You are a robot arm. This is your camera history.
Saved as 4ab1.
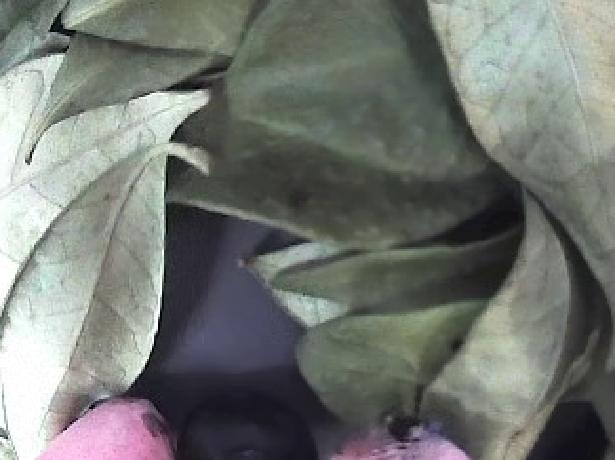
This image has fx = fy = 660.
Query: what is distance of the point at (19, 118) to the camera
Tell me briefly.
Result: Roughly 10.4 cm.
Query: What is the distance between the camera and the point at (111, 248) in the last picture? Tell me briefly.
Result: 10.1 cm from the camera.
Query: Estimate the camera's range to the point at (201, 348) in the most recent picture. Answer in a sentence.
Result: That's 10.1 cm.
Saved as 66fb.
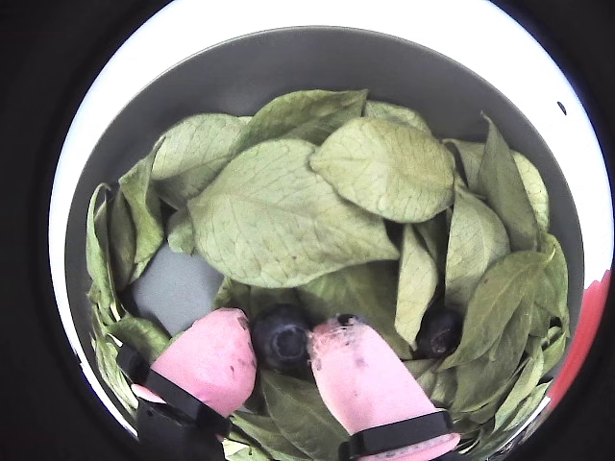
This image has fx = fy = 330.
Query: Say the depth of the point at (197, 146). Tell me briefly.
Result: 10.1 cm.
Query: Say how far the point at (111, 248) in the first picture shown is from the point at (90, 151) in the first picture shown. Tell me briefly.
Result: About 1.6 cm.
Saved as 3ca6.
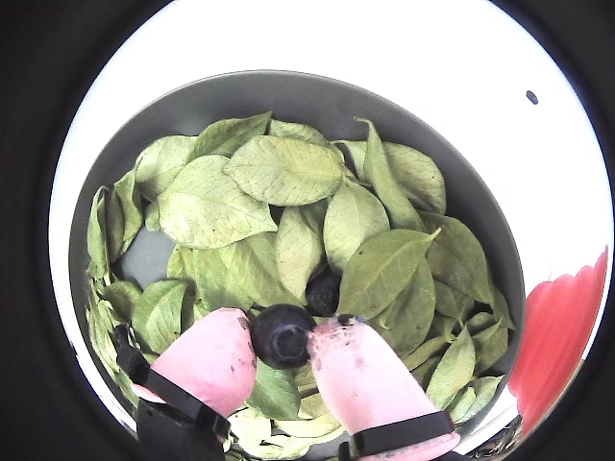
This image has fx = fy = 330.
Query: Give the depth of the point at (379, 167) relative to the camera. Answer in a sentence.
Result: The depth is 12.3 cm.
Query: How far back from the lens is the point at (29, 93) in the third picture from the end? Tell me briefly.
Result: Close to 10.4 cm.
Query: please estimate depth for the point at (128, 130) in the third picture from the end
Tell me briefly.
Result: Somewhere near 10.3 cm.
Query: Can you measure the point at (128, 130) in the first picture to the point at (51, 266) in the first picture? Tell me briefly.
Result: Roughly 2.4 cm.
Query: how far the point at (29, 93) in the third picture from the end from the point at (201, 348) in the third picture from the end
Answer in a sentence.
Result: That's roughly 4.8 cm.
